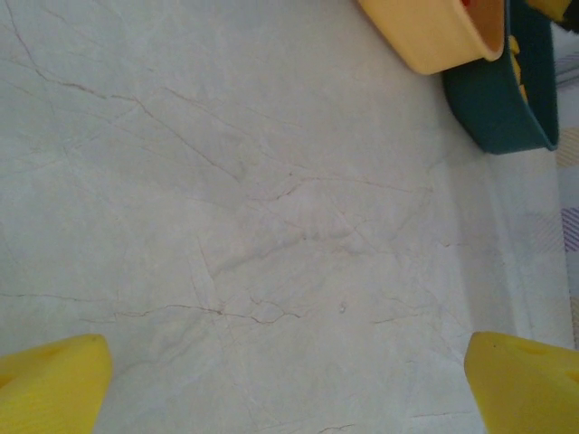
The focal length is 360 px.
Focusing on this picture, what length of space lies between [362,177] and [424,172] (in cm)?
9.5

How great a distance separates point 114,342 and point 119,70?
112mm

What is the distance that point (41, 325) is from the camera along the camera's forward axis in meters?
0.122

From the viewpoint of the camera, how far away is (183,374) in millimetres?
152

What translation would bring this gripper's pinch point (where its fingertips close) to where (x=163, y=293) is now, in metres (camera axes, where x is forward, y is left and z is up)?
(0.058, 0.052, 0.003)

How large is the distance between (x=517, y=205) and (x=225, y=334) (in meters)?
0.471

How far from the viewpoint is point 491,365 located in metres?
0.083

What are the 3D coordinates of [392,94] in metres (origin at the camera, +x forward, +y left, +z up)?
(0.298, -0.091, 0.104)

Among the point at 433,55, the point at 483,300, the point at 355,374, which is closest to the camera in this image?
the point at 355,374

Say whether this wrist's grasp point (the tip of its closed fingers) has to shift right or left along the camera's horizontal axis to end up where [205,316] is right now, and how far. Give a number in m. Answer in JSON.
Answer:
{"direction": "left", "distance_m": 0.037}

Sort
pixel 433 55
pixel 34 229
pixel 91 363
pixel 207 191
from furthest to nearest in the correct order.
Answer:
pixel 433 55, pixel 207 191, pixel 34 229, pixel 91 363

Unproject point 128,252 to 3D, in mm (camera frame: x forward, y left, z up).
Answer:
(144, 63, -14)

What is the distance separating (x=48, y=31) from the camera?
0.136m

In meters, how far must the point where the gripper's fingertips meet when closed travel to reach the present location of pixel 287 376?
0.107

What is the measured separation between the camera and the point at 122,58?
153mm

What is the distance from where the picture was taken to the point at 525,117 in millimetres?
331

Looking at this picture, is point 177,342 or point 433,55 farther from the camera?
point 433,55

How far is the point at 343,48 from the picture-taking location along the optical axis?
26.1 cm

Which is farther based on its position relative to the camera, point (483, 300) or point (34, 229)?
point (483, 300)

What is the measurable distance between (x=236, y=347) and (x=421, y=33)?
10.28 inches

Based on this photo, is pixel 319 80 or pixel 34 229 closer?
pixel 34 229

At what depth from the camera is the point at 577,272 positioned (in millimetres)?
630

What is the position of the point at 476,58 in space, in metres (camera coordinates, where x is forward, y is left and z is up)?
(0.282, -0.154, 0.129)

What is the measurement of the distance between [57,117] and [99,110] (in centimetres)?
1.6

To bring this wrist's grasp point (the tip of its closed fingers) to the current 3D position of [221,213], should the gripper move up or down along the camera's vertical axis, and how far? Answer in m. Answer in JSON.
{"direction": "up", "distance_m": 0.037}

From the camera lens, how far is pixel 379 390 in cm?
23.6

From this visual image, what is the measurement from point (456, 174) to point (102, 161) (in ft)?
1.091
